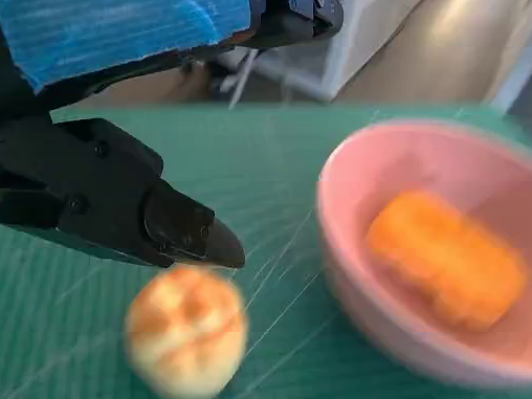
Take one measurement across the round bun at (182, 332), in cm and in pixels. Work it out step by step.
Real span: about 7.1 cm
Edge pixels: (126, 332), (246, 332)
Apparent span = 246 - 126 = 120 px
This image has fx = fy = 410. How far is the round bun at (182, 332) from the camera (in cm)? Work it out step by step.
Depth = focal length * real span / apparent span = 410 * 7.1 / 120 = 24.3 cm
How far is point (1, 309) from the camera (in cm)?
28.1
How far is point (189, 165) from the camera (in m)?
0.40
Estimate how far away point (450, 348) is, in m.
0.20
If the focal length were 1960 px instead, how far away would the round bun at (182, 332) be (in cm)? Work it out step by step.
Depth = focal length * real span / apparent span = 1960 * 7.1 / 120 = 116.0 cm
